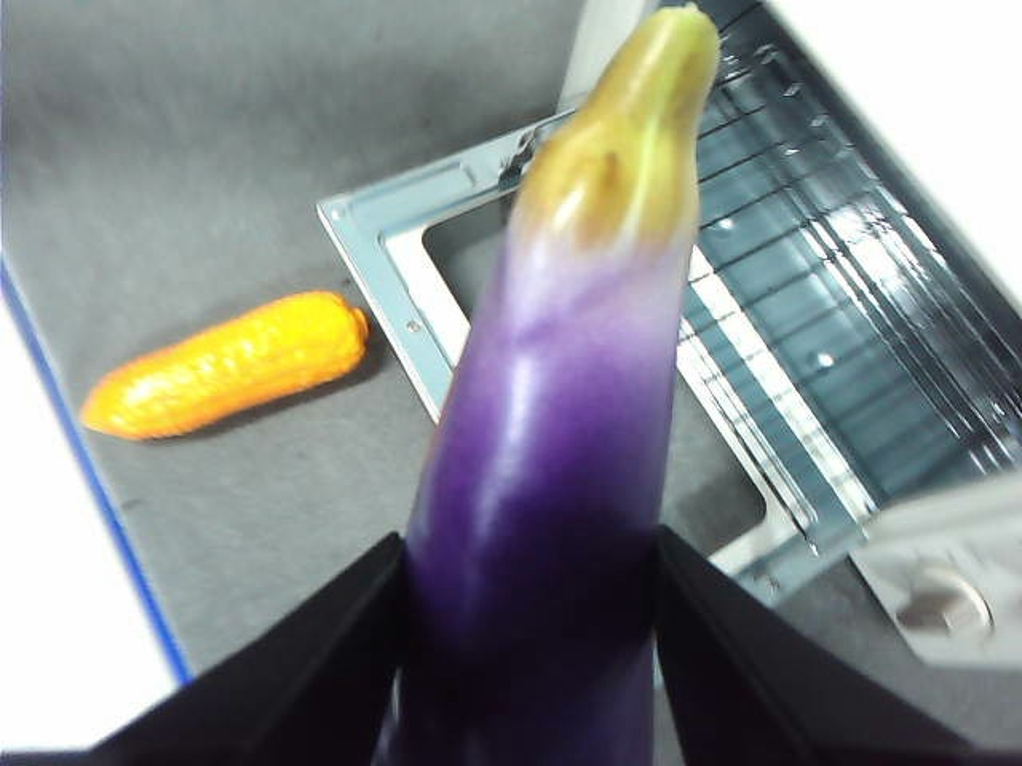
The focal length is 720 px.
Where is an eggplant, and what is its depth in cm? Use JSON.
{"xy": [559, 401], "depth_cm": 9.7}
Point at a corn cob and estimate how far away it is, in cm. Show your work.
Position in the image: (225, 371)
Endpoints: (209, 327), (240, 413)
Size in the image = √((240 − 209)² + (413 − 327)²) = 91 px
Actual size ≈ 4.4 cm
Depth = focal length × actual size ÷ size in the image = 720 × 4.4 ÷ 91 = 34.8 cm
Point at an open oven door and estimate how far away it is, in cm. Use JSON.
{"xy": [384, 254], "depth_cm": 37.8}
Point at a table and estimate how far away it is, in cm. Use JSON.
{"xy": [241, 193], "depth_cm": 42.1}
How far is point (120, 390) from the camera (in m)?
0.338
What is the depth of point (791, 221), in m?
0.421
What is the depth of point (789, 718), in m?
0.069
